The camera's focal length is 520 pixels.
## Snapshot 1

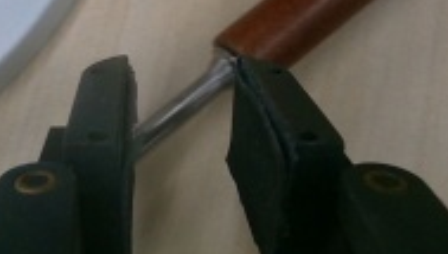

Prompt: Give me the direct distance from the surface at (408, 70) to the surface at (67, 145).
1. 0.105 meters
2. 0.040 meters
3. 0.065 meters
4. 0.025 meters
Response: 1

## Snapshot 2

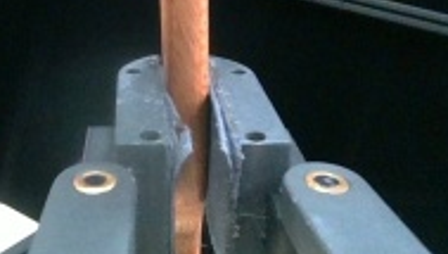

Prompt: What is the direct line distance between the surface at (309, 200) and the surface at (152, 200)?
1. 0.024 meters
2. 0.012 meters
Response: 1

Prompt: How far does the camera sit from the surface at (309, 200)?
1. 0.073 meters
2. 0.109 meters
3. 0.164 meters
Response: 1

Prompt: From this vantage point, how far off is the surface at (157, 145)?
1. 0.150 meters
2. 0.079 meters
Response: 2

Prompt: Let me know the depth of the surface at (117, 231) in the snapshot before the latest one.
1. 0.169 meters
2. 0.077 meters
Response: 2

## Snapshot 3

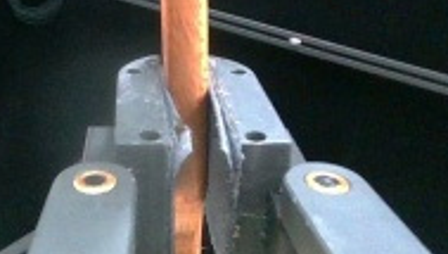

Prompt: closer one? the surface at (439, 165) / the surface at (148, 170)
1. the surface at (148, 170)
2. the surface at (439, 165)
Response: 1

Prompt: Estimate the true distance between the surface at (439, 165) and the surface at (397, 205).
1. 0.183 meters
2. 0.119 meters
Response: 2

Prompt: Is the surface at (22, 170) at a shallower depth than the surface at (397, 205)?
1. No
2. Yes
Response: 1

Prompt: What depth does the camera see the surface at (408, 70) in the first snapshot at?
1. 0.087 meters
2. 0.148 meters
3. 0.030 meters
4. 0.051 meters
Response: 2

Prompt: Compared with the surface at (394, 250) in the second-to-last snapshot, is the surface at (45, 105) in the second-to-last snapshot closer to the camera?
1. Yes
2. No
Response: 2

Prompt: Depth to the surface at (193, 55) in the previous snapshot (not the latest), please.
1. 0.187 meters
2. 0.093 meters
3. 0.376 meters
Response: 2

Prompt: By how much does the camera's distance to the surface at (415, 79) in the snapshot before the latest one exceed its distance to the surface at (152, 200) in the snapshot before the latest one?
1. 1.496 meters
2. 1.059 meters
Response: 2

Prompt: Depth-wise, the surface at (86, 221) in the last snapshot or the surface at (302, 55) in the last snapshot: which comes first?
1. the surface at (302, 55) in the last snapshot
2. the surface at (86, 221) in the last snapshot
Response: 2

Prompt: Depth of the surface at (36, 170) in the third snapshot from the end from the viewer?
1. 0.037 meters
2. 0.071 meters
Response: 2

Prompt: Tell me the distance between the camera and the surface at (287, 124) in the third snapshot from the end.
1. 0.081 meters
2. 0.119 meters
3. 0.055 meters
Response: 1

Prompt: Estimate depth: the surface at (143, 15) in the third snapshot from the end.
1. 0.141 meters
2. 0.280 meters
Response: 1

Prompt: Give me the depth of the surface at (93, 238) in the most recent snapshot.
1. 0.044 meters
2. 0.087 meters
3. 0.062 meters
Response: 3

